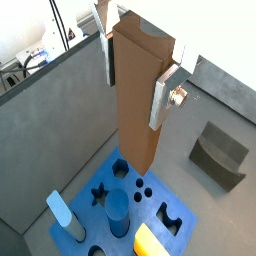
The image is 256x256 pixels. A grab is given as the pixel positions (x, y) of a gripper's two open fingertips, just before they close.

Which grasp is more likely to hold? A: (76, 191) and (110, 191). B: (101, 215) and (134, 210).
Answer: B

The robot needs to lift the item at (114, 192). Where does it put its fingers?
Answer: [[101, 216], [134, 206]]

